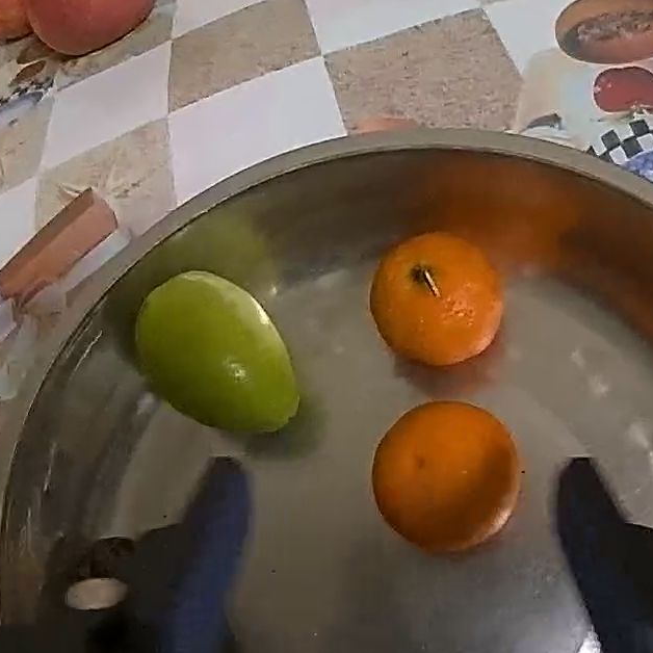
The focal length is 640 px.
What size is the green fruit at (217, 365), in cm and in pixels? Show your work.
True size ~ 4.9 cm
Edges: (165, 282), (259, 432)
Apparent size = sqrt((259 - 165)**2 + (432 - 282)**2) = 177 px
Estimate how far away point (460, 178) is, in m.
0.180
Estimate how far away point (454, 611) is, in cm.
15.1
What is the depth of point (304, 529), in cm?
16.8
